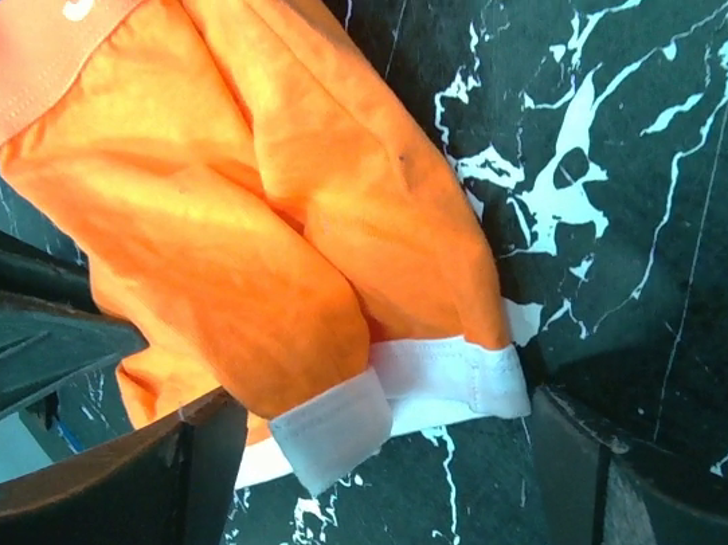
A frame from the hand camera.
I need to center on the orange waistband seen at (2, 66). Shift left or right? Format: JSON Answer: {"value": "left"}
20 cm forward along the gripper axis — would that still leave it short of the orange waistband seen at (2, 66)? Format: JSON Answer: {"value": false}
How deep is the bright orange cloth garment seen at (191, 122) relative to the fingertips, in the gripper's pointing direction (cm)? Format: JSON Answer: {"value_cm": 6.8}
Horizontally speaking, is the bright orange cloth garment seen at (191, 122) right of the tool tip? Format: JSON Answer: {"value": false}
